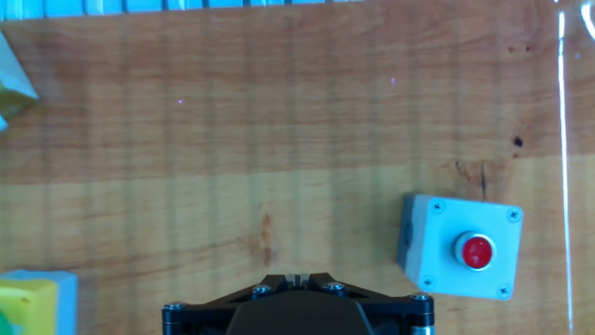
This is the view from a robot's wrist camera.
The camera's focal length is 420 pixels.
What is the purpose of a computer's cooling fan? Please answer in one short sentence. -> It moves air to carry heat away from the components.
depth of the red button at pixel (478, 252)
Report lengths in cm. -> 31.7 cm
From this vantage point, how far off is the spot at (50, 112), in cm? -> 41.0 cm
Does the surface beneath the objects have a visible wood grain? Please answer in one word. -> Yes
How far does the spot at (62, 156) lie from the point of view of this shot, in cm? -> 41.1 cm
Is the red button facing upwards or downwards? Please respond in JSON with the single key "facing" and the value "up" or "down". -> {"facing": "up"}
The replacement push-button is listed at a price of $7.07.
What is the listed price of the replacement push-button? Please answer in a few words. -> It is $7.07.
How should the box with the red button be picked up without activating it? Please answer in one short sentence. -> It should be gripped by its sides, keeping clear of the button.
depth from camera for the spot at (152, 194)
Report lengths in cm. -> 41.2 cm
